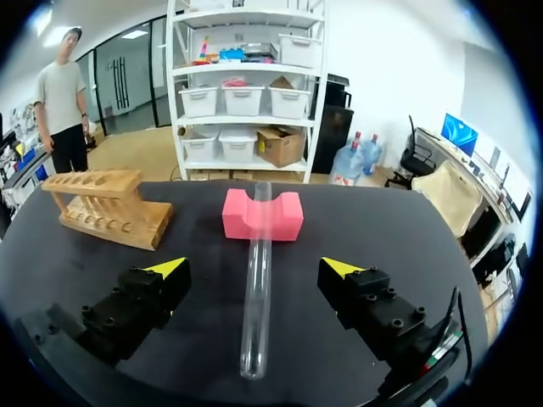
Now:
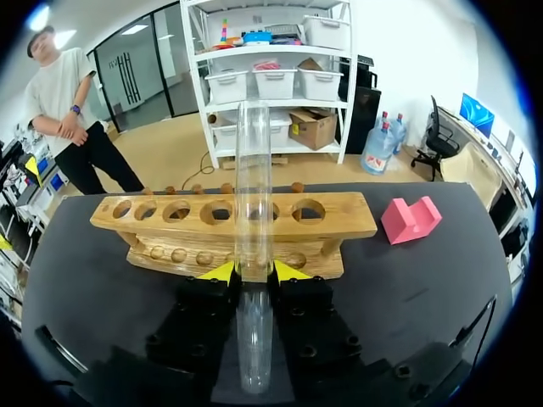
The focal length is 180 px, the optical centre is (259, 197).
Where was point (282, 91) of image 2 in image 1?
[248, 108]
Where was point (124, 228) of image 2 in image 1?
[52, 188]
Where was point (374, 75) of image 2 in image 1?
[348, 94]
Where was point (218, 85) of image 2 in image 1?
[190, 99]
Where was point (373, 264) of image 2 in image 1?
[192, 250]
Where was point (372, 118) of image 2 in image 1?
[344, 138]
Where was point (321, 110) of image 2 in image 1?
[288, 128]
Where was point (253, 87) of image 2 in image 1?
[222, 103]
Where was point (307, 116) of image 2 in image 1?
[273, 134]
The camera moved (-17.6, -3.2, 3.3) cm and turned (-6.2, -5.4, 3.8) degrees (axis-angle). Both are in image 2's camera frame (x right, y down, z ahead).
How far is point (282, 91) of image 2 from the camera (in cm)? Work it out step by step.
Same point in image 1: (248, 108)
Lens distortion: too large to triangulate
Estimated depth ≈ 109.4 cm
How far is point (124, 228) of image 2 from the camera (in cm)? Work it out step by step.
Same point in image 1: (52, 188)
Lens distortion: too large to triangulate
Estimated depth ≈ 11.2 cm
